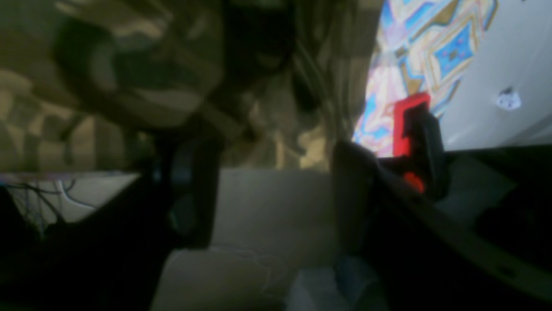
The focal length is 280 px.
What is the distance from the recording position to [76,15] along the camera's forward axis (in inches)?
4.96

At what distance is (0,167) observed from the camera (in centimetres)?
14.2

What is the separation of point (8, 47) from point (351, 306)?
5.339 feet

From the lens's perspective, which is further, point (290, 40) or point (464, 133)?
point (464, 133)

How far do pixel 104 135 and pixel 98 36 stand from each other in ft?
0.166

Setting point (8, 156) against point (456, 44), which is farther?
point (456, 44)

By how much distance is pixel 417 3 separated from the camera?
0.183 m

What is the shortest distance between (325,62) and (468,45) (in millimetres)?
131

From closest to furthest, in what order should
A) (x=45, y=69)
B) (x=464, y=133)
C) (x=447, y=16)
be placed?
1. (x=45, y=69)
2. (x=447, y=16)
3. (x=464, y=133)

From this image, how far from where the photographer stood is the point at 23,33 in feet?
0.403

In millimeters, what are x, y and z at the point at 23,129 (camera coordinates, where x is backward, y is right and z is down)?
(-139, -131, -14)

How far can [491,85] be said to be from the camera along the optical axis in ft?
0.837

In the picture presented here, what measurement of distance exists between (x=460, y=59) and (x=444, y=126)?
6.5cm

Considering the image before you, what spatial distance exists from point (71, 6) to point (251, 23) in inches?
3.33

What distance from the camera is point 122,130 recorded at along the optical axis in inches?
6.00

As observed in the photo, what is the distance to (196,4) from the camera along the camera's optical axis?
139 millimetres

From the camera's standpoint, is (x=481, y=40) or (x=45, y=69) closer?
(x=45, y=69)

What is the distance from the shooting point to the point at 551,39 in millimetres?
249

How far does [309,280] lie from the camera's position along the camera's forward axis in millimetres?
1493

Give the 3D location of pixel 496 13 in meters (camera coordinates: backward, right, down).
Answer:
(-0.211, 0.164, -0.105)

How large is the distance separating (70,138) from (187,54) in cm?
7.8

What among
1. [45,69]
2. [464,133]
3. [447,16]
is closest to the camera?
[45,69]

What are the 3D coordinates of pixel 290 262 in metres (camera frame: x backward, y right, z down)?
(-1.440, 0.076, 0.565)
